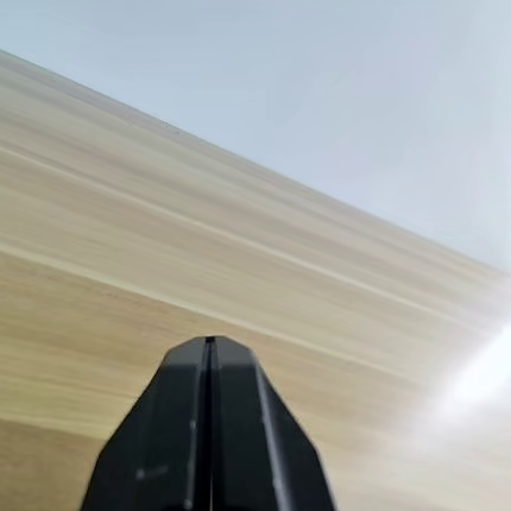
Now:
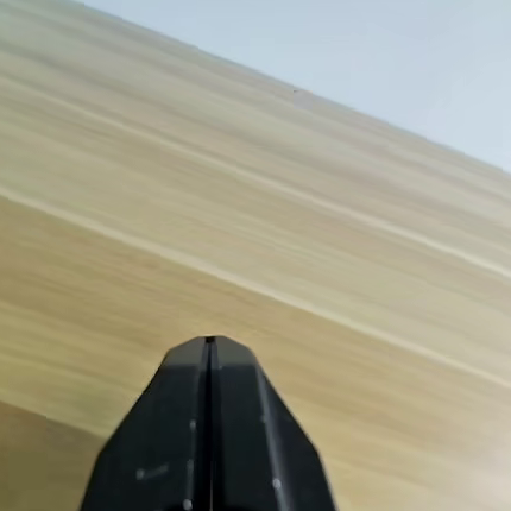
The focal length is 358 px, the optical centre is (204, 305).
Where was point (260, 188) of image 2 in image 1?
[145, 229]
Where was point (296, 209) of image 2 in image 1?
[177, 247]
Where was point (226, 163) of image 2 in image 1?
[112, 207]
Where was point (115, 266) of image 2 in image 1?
[11, 306]
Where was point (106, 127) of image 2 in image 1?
out of view
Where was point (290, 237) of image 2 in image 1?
[174, 270]
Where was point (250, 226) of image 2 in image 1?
[138, 262]
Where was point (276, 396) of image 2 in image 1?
on the gripper
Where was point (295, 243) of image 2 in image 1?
[178, 275]
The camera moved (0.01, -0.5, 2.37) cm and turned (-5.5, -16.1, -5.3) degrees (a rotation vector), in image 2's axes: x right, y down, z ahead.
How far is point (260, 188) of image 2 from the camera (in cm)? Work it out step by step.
In image 1: (145, 229)
Lens distortion: small
With the camera's turn undone = (145, 229) rotated by (5.5, 16.1, 5.3) degrees = (255, 192)
Shift in x = 255 - 260 = -5 px, too small to triangulate
Depth ≈ 22.1 cm
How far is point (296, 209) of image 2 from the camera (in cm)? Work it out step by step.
In image 1: (177, 247)
Lens distortion: small
With the camera's turn undone = (177, 247) rotated by (5.5, 16.1, 5.3) degrees = (287, 212)
Shift in x = 287 - 296 = -9 px, too small to triangulate
Depth ≈ 21.3 cm
